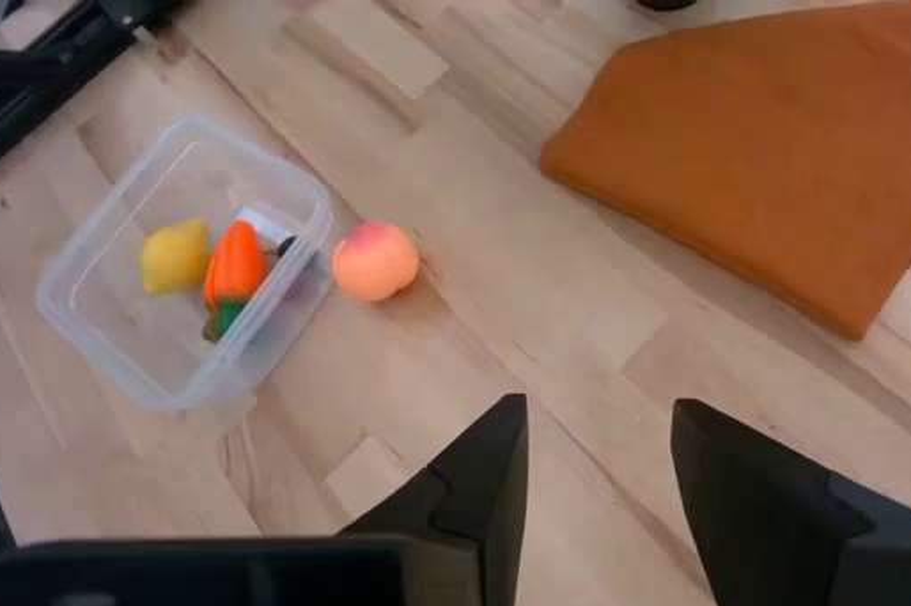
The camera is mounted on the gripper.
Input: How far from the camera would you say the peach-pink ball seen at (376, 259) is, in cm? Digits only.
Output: 36.0
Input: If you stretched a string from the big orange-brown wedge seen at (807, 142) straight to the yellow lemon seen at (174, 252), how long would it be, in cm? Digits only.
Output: 43.6
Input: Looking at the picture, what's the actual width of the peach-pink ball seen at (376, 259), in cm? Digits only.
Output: 5.5
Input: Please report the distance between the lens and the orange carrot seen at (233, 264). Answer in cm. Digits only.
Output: 38.5
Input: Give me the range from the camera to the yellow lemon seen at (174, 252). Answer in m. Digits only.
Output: 0.406
